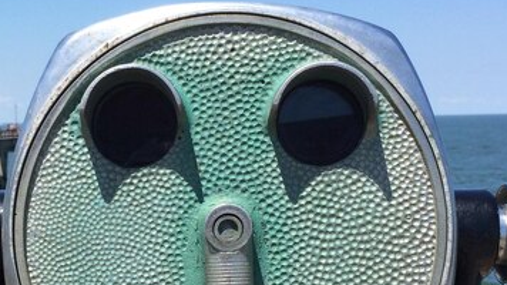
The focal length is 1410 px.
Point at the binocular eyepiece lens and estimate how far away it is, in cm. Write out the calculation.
Pixel: (131, 116)
Edges: (107, 71), (157, 161)
Size in pixels = sqrt((157 - 107)^2 + (161 - 71)^2) = 103 px
Physical size ≈ 5.5 cm
Depth = focal length * physical size / size in pixels = 1410 * 5.5 / 103 = 75.3 cm
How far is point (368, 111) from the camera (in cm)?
74.8
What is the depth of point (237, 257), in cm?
72.8
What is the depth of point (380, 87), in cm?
75.7
